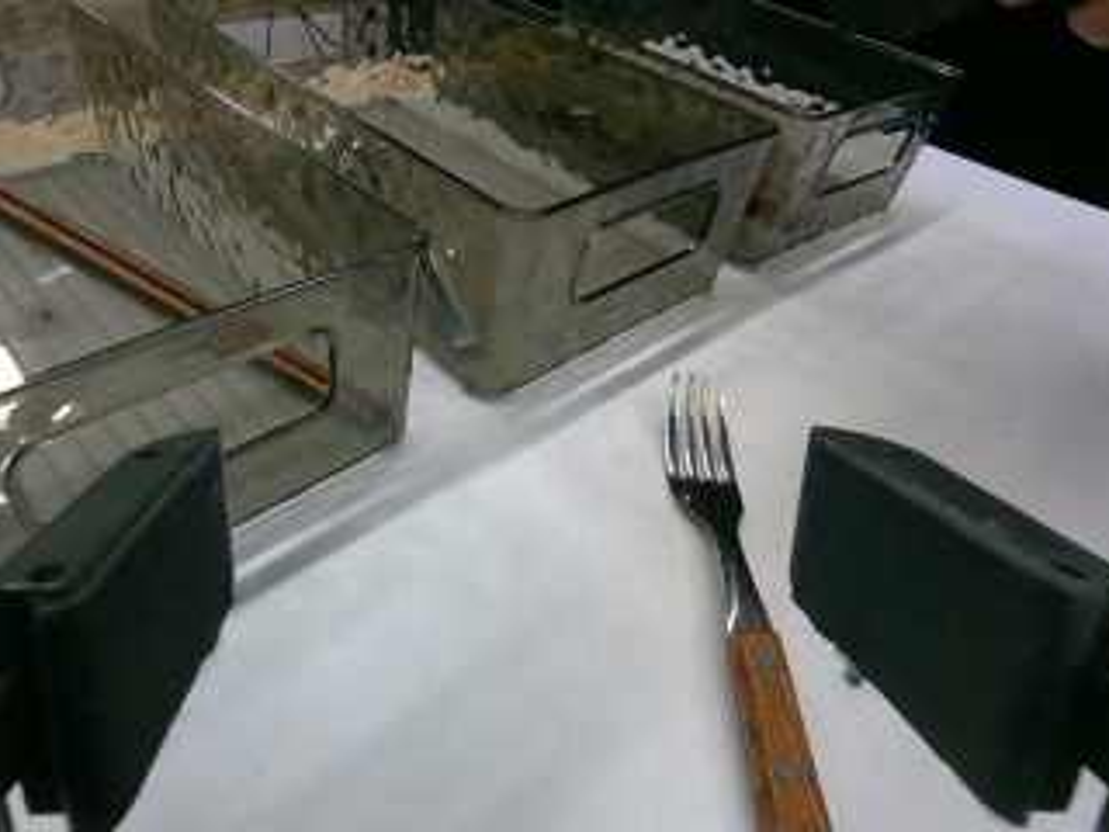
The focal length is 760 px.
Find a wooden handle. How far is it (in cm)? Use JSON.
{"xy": [781, 767], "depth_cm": 17.5}
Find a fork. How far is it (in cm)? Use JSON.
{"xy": [694, 442], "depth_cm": 27.2}
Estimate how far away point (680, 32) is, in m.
0.508
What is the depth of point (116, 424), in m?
0.246
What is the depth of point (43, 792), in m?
0.065
